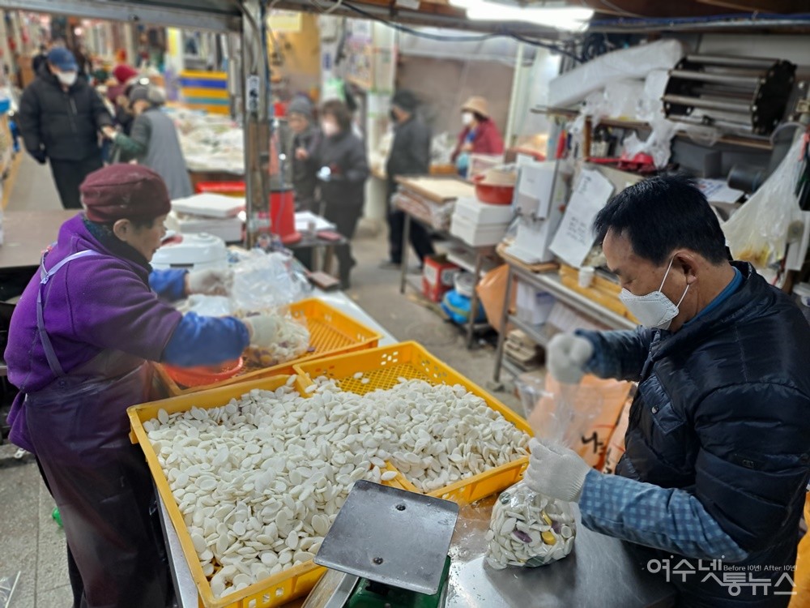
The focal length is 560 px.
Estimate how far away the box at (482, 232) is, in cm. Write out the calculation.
Endpoints: (449, 227), (503, 236)
Real size ≈ 37.7 cm
Size in pixels = √((503 - 449)² + (236 - 227)²) = 55 px
Depth = focal length · real size / size in pixels = 560 · 37.7 / 55 = 383.9 cm
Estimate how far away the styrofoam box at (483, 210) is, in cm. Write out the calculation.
Endpoints: (454, 205), (511, 219)
Real size ≈ 40.0 cm
Size in pixels = √((511 - 454)² + (219 - 205)²) = 59 px
Depth = focal length · real size / size in pixels = 560 · 40.0 / 59 = 379.7 cm
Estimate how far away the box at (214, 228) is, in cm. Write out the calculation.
Endpoints: (178, 229), (242, 230)
Real size ≈ 41.3 cm
Size in pixels = √((242 - 178)² + (230 - 229)²) = 64 px
Depth = focal length · real size / size in pixels = 560 · 41.3 / 64 = 361.4 cm
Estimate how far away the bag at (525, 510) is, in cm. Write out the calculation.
Endpoints: (538, 390), (534, 567)
Real size ≈ 33.7 cm
Size in pixels = √((538 - 534)² + (567 - 390)²) = 177 px
Depth = focal length · real size / size in pixels = 560 · 33.7 / 177 = 106.6 cm
